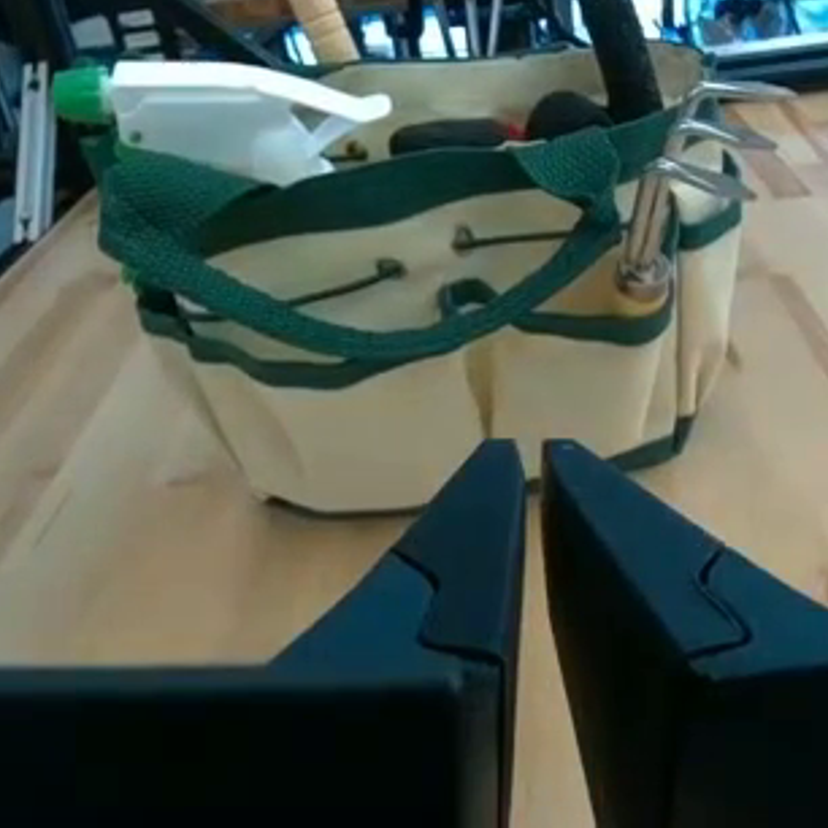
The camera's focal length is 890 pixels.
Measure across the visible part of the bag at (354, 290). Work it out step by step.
Physical span ≈ 18.9 cm
Opposite edges: (143, 329), (737, 221)
Span in pixels = √((737 - 143)² + (329 - 221)²) = 604 px
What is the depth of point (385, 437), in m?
0.284
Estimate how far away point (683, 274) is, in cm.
28.0
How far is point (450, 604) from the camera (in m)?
0.066
